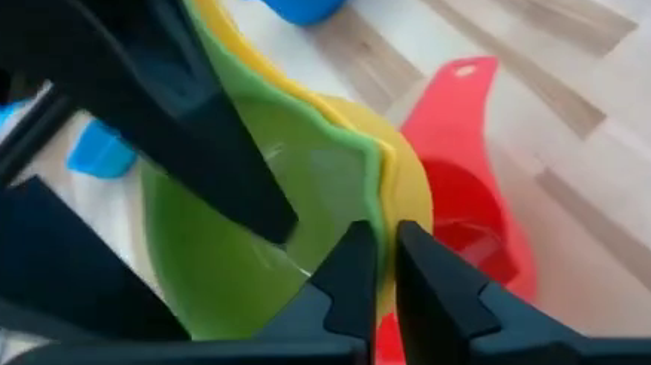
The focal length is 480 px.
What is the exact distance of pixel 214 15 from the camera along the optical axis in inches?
4.36

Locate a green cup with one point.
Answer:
(253,238)

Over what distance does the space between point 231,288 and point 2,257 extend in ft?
0.183

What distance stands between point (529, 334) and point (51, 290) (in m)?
0.108

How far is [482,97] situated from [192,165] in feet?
0.645

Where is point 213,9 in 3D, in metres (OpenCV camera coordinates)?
(-0.026, -0.040, 0.111)

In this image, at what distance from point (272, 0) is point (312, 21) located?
0.035 meters

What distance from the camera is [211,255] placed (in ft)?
0.450

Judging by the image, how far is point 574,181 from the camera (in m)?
0.211

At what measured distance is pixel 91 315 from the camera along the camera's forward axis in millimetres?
118

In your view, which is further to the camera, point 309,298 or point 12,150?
point 12,150

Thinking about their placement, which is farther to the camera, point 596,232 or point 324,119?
point 596,232

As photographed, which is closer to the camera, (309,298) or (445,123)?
(309,298)

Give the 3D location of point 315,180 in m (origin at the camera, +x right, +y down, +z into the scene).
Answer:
(-0.002, -0.001, 0.122)

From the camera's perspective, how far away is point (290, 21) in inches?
14.95

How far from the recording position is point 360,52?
13.05 inches

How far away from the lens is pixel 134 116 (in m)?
0.094

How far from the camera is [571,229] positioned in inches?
8.02
